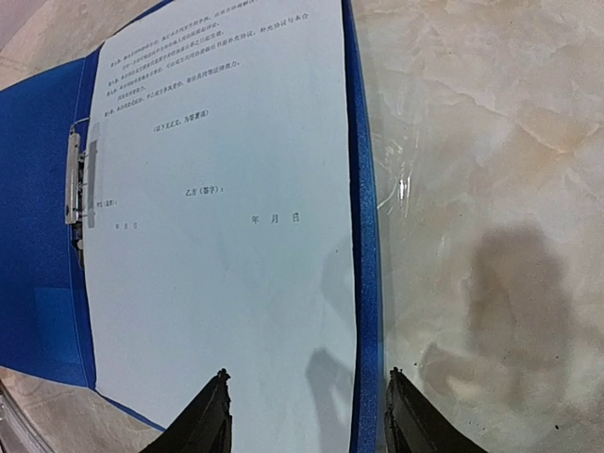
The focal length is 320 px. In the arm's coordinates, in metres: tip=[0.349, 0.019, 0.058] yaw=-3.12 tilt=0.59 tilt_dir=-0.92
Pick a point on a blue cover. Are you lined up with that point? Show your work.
Blue cover: at (42, 296)
Where the gripper would land: (348, 343)
Gap right in the image ≈ -0.276 m
Gap up in the image ≈ -0.003 m
Image right, in the arm's axes = (cos(yaw), sin(yaw)) = (cos(-3.12), sin(-3.12)) = (-1.000, -0.022)
Image up, in the arm's axes = (-sin(yaw), cos(yaw)) = (0.022, -1.000)
Move = gap right * image right + gap up * image up = -0.276 * (-1.000, -0.022) + (-0.003) * (0.022, -1.000) = (0.276, 0.009) m
Target = tip + move = (0.349, 0.019) + (0.276, 0.009) = (0.625, 0.028) m
Distance to move = sqrt(0.276^2 + 0.009^2) = 0.276 m
Lined up (within 0.02 m)? 0.276 >= 0.02, so no
